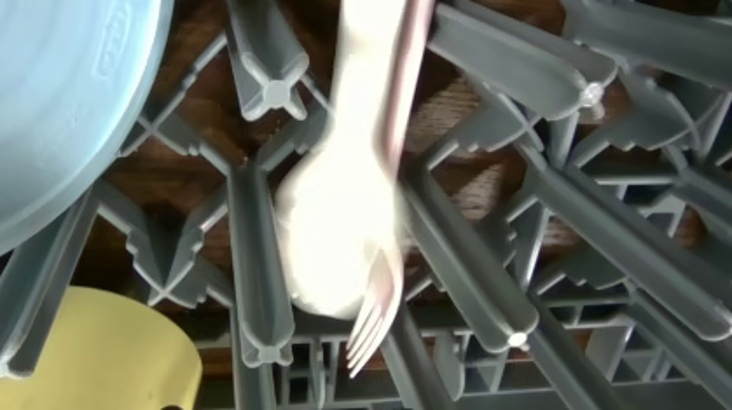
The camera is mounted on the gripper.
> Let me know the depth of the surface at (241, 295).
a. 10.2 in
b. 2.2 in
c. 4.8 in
c
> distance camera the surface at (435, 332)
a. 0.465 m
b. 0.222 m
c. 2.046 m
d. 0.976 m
b
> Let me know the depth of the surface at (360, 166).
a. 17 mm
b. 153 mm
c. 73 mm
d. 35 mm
b
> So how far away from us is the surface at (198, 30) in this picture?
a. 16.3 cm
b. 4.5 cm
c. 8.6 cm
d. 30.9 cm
a
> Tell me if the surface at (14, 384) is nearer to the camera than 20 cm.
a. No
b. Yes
b
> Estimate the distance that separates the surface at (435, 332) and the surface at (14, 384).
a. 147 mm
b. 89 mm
a
